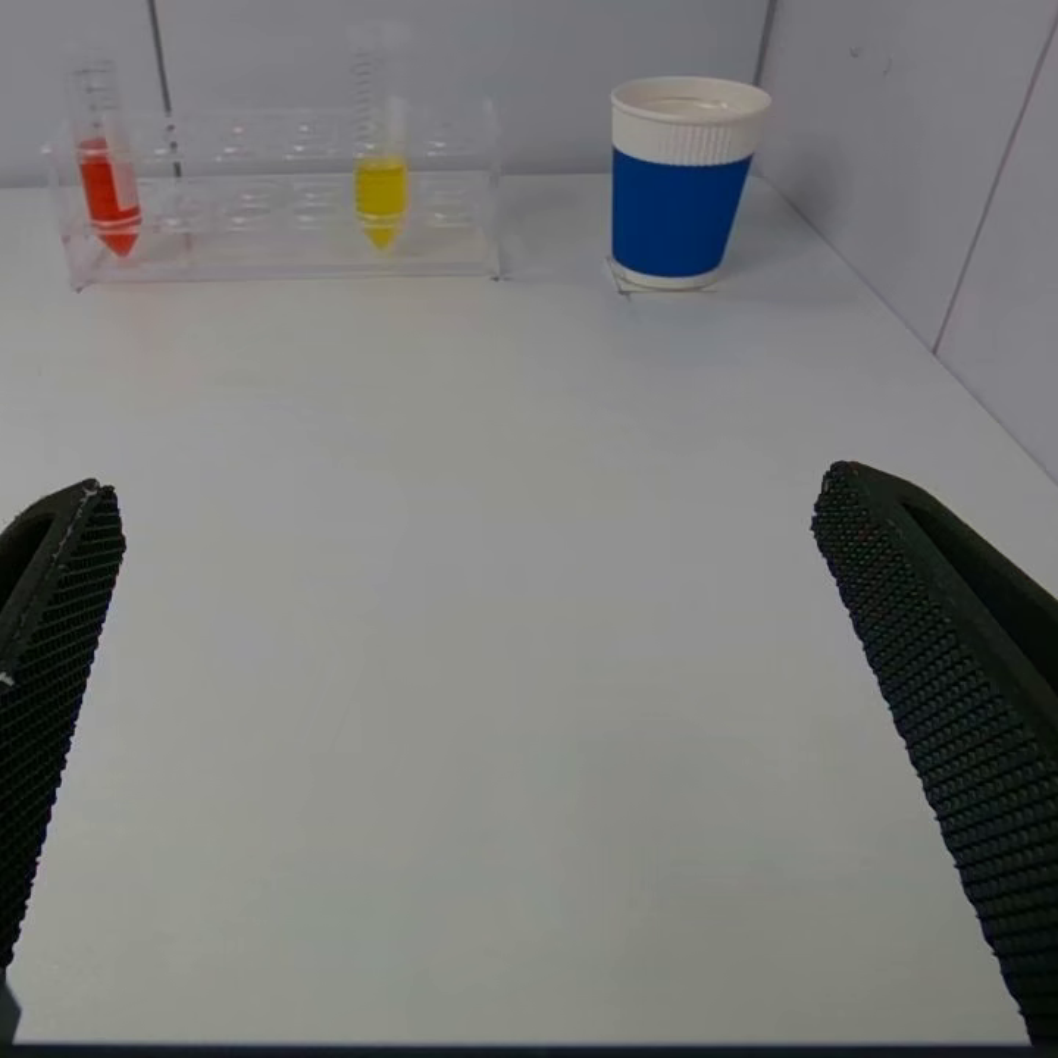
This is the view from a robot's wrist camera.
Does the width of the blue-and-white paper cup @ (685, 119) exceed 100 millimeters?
Nope
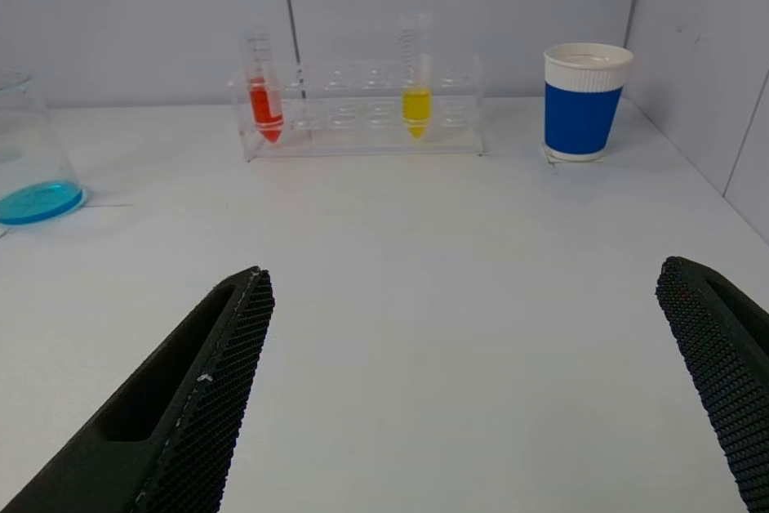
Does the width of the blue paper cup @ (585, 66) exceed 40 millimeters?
Yep
